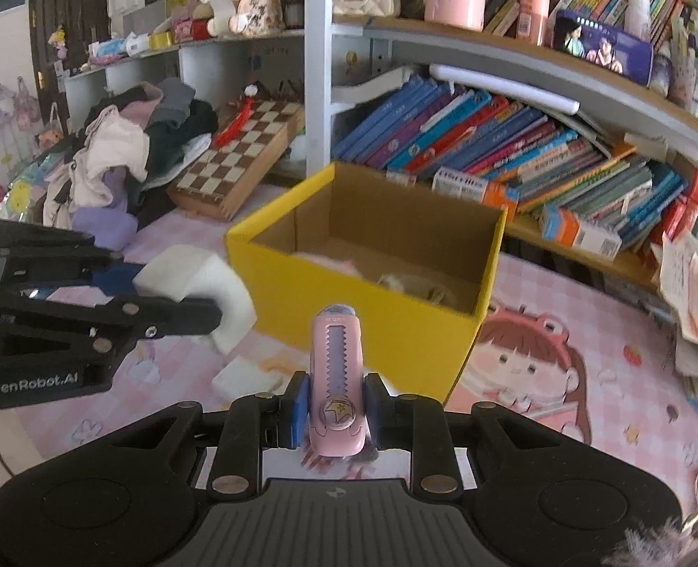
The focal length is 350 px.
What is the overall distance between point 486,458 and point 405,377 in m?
0.251

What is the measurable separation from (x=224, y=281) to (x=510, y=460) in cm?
13.8

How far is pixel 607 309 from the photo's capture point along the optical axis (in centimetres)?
44.5

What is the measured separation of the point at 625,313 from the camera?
44.2 centimetres

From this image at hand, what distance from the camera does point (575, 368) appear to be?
357mm

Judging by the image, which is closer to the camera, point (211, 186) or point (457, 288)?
point (457, 288)

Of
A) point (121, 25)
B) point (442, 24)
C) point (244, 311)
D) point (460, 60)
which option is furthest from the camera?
point (121, 25)

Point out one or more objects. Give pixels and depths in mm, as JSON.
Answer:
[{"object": "pink cartoon mat", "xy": [560, 342], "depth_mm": 390}, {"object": "pink utility knife", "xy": [337, 375], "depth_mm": 143}, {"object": "white charger", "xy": [246, 380], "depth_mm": 301}]

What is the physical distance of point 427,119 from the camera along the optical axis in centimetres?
55.9

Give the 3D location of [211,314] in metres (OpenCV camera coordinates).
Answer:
(-0.062, 0.014, 0.153)

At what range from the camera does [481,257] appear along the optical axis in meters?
0.435

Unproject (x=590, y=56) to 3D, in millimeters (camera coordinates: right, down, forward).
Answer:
(337, -316, 329)

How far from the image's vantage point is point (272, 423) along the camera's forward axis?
0.095 metres

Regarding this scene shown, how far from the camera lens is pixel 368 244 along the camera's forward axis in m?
0.513

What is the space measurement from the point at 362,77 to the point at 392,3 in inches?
11.20

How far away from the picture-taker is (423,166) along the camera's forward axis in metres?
0.590

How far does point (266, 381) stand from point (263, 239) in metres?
0.153

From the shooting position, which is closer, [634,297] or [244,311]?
[244,311]
